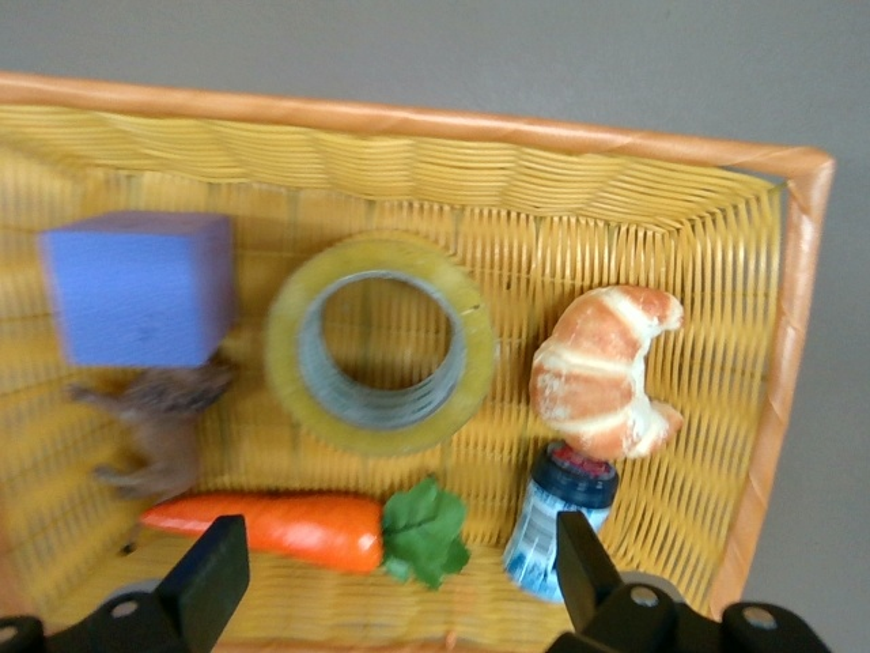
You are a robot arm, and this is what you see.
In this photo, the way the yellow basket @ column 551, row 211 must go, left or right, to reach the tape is left.
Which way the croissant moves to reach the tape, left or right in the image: left.
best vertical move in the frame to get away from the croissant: down
